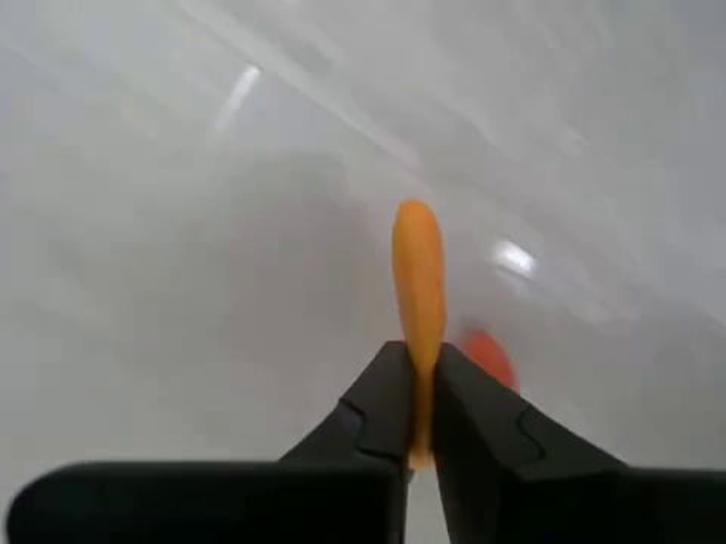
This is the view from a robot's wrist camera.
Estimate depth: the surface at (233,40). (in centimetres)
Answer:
Estimated at 13.5 centimetres.
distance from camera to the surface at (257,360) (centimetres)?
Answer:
14.8 centimetres or so.
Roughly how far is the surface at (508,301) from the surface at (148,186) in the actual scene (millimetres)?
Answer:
Around 114 millimetres, point to point.
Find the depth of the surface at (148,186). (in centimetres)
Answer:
I'd say 13.6 centimetres.
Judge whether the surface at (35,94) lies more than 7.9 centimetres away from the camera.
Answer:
yes
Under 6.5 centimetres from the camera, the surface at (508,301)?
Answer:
no
